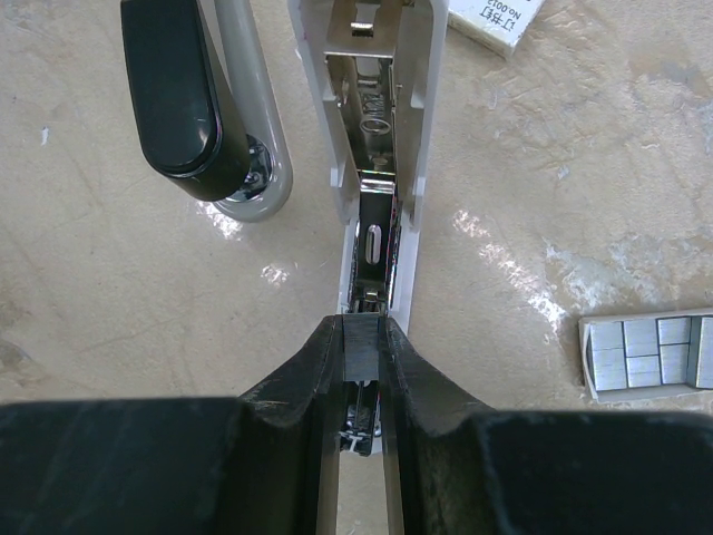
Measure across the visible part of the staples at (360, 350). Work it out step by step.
Real span ≈ 2.4 cm
Opposite edges: (360, 314), (360, 382)
Apparent span = 382 - 314 = 68 px
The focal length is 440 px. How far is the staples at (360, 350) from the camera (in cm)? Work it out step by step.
Depth = focal length · real span / apparent span = 440 · 2.4 / 68 = 15.5 cm
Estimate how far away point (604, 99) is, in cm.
17.1
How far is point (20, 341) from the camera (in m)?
0.206
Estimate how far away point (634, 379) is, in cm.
16.9
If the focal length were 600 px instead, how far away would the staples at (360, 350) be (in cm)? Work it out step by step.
Depth = focal length · real span / apparent span = 600 · 2.4 / 68 = 21.2 cm
